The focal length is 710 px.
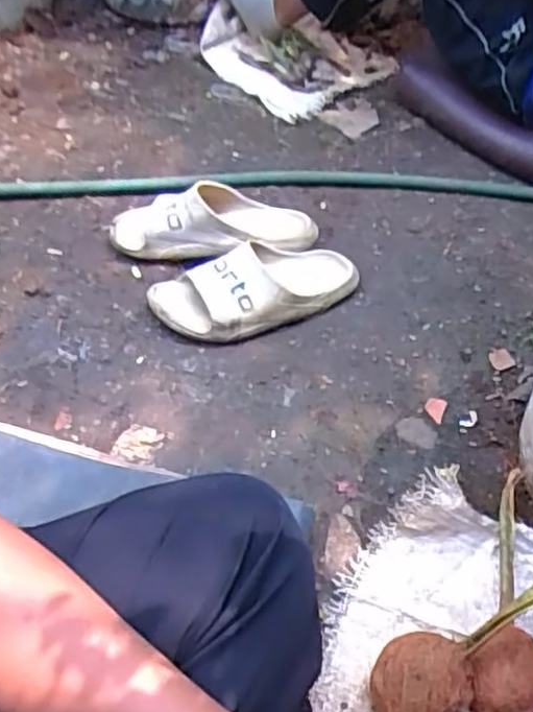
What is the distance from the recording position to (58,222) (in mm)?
1099

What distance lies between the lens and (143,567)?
47.8cm

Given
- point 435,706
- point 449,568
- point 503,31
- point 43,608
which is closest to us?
point 43,608

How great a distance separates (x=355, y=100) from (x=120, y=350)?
74.5cm

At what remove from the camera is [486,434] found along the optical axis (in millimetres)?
851

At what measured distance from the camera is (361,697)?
24.77 inches

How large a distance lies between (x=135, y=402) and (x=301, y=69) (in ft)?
2.907

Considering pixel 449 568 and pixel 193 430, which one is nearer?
pixel 449 568

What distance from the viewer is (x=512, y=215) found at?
3.791 feet

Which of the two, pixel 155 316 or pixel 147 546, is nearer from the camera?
pixel 147 546

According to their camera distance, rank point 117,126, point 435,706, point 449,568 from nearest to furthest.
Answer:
point 435,706 → point 449,568 → point 117,126

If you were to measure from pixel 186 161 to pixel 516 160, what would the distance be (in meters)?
0.570

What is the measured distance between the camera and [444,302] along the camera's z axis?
99.5 cm

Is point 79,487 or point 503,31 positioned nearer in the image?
point 79,487

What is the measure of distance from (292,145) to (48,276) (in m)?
0.494

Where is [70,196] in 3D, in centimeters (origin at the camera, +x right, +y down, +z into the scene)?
(-29.7, -24.3, 113.2)

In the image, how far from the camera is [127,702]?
401mm

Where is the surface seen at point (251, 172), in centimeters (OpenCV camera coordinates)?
(-2.1, -29.4, 116.1)

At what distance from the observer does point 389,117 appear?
1.324 metres

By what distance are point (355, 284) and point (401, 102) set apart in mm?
530

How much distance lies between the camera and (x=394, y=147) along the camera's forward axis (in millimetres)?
1290

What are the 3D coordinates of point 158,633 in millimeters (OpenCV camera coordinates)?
(-66, 172, 452)

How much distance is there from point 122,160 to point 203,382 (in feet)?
1.636
